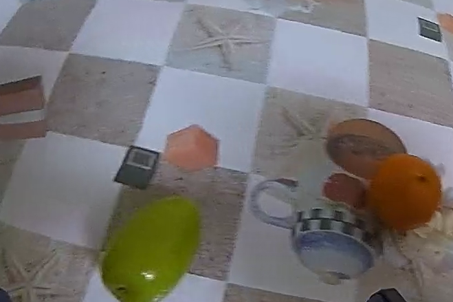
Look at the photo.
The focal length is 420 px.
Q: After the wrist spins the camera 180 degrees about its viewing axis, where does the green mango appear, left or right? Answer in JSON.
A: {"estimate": "right"}
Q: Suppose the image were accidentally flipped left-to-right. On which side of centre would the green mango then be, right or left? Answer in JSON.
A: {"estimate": "right"}
